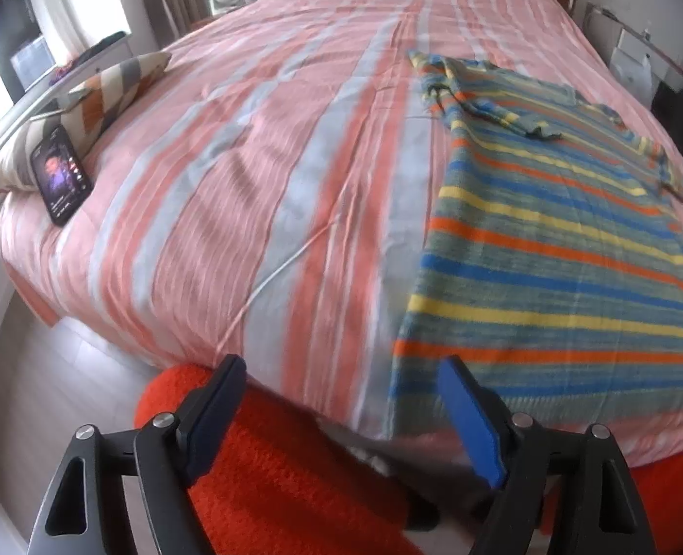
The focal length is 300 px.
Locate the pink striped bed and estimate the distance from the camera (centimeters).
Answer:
(257,191), 21.6 centimeters

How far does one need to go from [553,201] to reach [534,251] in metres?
0.06

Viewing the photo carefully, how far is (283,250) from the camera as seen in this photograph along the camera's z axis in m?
0.20

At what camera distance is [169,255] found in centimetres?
19.6

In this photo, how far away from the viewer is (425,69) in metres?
0.30

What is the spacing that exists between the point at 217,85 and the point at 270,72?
0.08 meters

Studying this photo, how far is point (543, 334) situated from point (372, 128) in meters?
0.22

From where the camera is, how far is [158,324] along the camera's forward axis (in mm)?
204

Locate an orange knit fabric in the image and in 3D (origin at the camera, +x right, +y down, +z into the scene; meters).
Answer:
(271, 482), at (-0.047, 0.138, 0.162)

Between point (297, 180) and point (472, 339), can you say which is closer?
point (472, 339)

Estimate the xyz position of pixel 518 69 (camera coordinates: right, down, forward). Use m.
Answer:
(0.302, -0.354, 0.347)

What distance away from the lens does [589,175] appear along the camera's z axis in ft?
0.67

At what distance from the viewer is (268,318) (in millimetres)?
185

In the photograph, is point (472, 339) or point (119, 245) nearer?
point (472, 339)

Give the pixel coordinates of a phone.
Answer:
(60, 179)

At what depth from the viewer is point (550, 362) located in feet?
0.51

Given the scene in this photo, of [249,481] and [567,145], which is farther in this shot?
[567,145]

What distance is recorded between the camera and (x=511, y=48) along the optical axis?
41.8cm

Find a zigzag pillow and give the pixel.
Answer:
(87, 109)

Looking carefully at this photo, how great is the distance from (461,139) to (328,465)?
0.28 metres

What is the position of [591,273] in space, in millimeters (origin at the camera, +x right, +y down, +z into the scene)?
(186, -3, 164)
